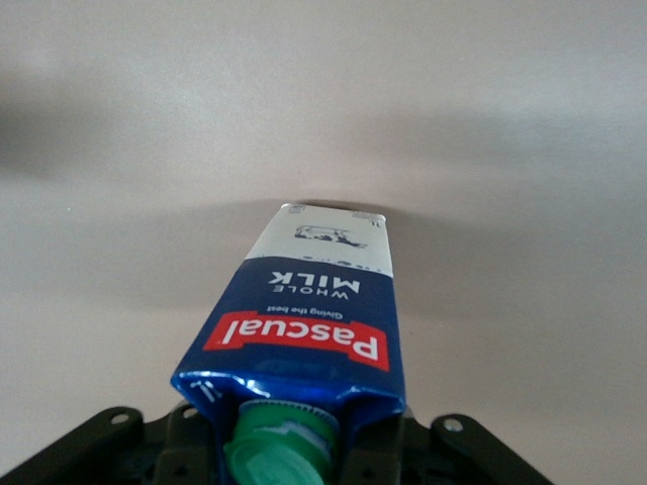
Question: Find a green screw cap and give the pixel.
Answer: 278,453

Question: Please tell me the depth of the surface at 502,456 as seen from the camera. In centimetres, please. Round it. Tell me briefly.
Answer: Close to 10 centimetres.

Question: How far back from the lens is the surface at 249,141? In centimetres, please. Round it. Tell me briefly.
Answer: Looks like 30 centimetres.

